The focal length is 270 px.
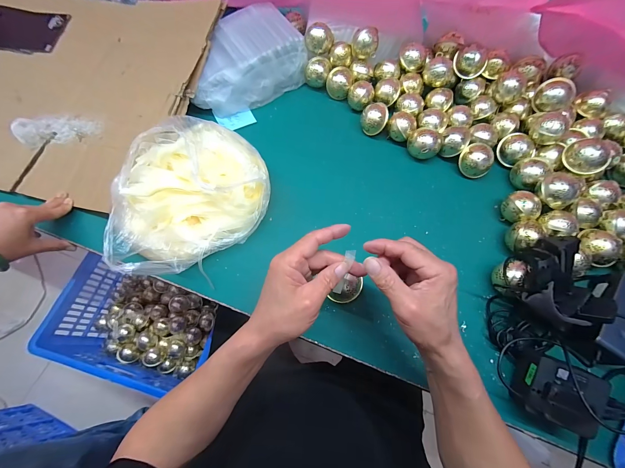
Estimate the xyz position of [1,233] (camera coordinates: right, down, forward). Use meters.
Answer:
(-0.446, -0.001, 0.388)

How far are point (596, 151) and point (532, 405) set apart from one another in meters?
0.438

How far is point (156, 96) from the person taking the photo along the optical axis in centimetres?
58.4

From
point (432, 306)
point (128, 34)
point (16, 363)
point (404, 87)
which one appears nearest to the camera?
point (432, 306)

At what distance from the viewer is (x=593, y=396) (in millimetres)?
338

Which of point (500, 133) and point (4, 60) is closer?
point (500, 133)

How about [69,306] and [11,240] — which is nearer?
[11,240]

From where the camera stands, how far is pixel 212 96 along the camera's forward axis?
0.566 m

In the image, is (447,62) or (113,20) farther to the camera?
(113,20)

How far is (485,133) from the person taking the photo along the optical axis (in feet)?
1.767

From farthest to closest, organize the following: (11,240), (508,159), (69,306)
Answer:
(69,306), (508,159), (11,240)

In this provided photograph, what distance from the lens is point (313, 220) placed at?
0.507 metres

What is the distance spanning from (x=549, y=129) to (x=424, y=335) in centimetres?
50.9

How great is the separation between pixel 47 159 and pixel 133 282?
1.951 ft

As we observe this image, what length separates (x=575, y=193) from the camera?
0.461m

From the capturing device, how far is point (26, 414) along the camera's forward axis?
1108mm

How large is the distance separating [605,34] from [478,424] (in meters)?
0.915

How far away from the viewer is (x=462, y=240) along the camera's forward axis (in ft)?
1.603

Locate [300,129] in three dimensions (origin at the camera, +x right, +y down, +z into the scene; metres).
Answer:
(-0.026, -0.233, 0.606)

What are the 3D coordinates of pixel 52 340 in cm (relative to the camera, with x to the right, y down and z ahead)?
(-79.0, 32.5, 82.3)

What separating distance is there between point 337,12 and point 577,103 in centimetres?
65.8

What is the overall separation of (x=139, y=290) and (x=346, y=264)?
0.984 m

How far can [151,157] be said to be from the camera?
0.464m
